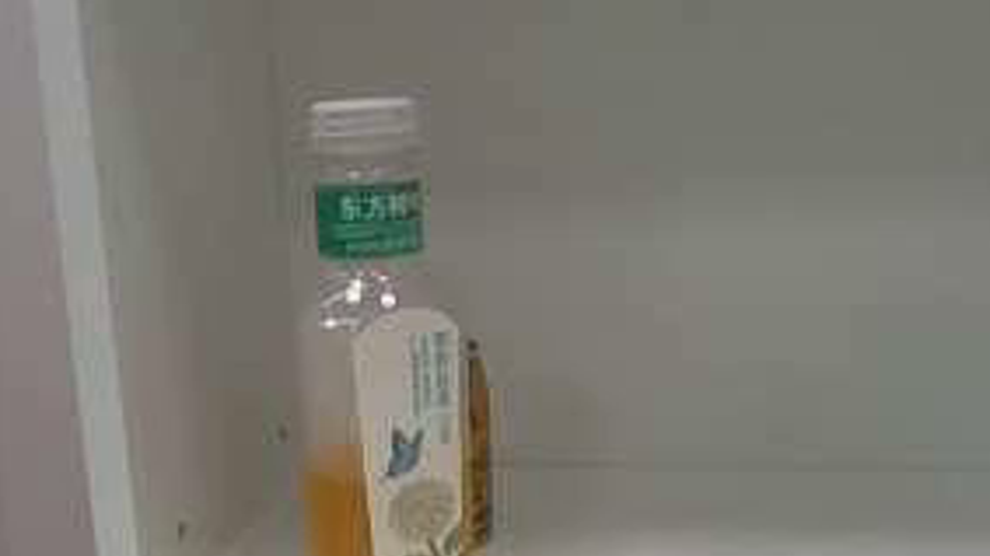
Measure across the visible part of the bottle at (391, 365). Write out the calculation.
True size ~ 6.1 cm
Edge pixels: (304, 370), (464, 362)
Size in the image = sqrt((464 - 304)**2 + (370 - 362)**2) = 160 px
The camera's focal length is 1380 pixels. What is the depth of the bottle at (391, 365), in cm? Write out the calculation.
Distance from the camera = focal length * true size / size in the image = 1380 * 6.1 / 160 = 52.6 cm
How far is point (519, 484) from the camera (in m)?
0.724
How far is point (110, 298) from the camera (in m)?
0.522
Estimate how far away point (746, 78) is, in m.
0.674
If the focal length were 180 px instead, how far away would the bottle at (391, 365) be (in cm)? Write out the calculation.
Distance from the camera = focal length * true size / size in the image = 180 * 6.1 / 160 = 6.9 cm
